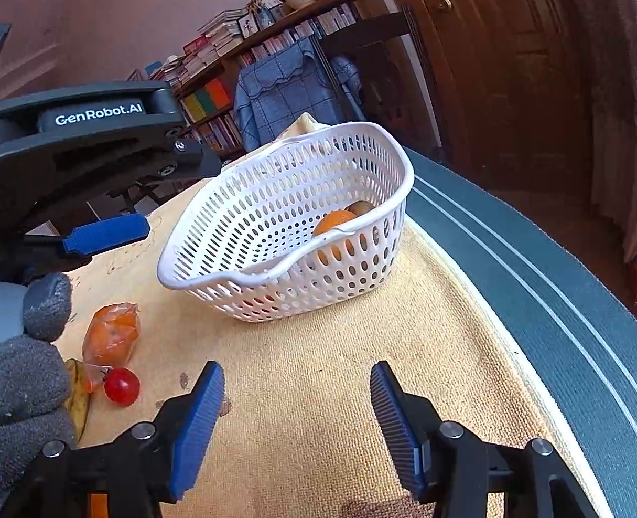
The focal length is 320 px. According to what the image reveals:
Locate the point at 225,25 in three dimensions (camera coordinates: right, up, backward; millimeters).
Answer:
(-418, 1152, -1224)

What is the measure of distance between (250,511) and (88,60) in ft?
12.024

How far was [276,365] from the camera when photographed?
0.607ft

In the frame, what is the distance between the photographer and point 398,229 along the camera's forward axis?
167 millimetres

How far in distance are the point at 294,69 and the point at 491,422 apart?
1.309 metres

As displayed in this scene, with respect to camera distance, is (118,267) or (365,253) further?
(118,267)

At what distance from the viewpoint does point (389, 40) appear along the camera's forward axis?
1002 mm

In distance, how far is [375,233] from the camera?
0.514 ft

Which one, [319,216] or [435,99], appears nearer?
[319,216]

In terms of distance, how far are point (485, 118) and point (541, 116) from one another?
0.904 feet

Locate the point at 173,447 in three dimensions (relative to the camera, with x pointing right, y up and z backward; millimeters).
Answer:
(-36, -47, -65)

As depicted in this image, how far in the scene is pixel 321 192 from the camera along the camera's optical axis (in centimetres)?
28.7

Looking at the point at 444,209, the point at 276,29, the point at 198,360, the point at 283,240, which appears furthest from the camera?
the point at 276,29

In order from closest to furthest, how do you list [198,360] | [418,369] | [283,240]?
[418,369], [198,360], [283,240]

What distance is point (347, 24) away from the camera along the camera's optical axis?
1085mm

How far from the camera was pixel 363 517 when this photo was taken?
100 millimetres

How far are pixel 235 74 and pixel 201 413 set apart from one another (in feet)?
5.685

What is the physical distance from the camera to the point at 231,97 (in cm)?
164.8

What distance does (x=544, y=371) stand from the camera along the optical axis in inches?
4.80

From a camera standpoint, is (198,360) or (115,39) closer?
(198,360)

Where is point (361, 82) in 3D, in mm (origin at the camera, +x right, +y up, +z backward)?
(170, 666, -1080)

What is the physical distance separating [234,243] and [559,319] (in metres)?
0.247

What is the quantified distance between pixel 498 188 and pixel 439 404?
5.185ft
